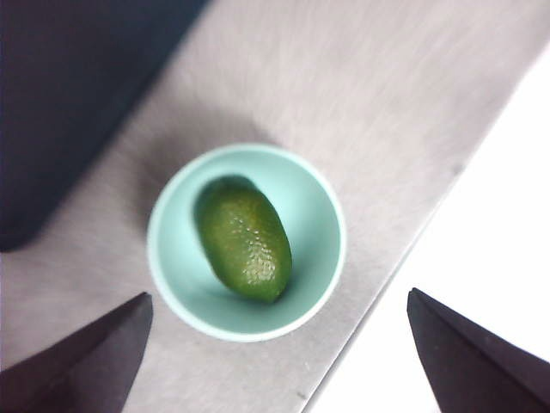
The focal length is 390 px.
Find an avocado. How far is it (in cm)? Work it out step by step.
Pixel: (244, 244)
Opposite edges: (217, 180), (272, 302)
Size in the image = √((272 - 217)² + (302 - 180)²) = 134 px
Physical size ≈ 8.8 cm
Distance from the camera = focal length × physical size / size in the image = 390 × 8.8 / 134 = 25.6 cm
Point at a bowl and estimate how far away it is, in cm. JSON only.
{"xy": [305, 201], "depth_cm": 26.7}
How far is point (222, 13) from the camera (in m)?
0.276
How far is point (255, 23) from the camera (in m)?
0.281
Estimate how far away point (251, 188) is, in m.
0.260
